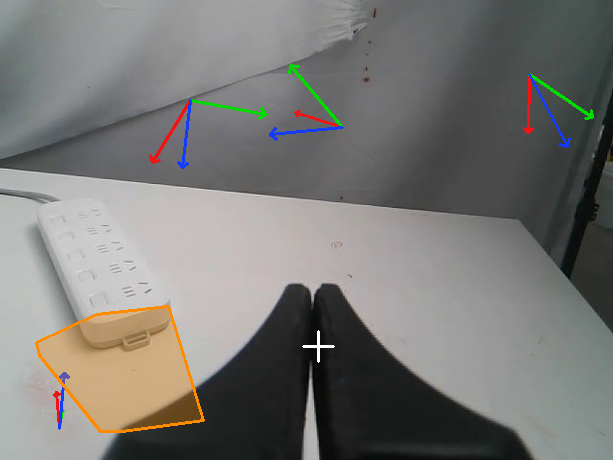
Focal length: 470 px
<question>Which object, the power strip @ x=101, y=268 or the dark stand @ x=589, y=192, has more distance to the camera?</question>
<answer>The dark stand</answer>
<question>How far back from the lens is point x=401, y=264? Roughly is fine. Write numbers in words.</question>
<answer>Five hundred seventy-three millimetres</answer>
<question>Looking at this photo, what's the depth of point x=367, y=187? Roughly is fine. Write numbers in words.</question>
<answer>One thousand twenty-one millimetres</answer>
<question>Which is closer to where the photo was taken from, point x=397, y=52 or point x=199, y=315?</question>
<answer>Point x=199, y=315</answer>
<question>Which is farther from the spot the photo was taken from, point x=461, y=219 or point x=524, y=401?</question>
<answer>Point x=461, y=219</answer>
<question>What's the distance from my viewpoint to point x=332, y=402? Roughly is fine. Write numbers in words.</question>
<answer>Sixty-seven millimetres</answer>
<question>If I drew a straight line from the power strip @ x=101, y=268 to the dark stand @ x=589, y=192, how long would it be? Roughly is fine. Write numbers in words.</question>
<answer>Eight hundred thirty-four millimetres</answer>
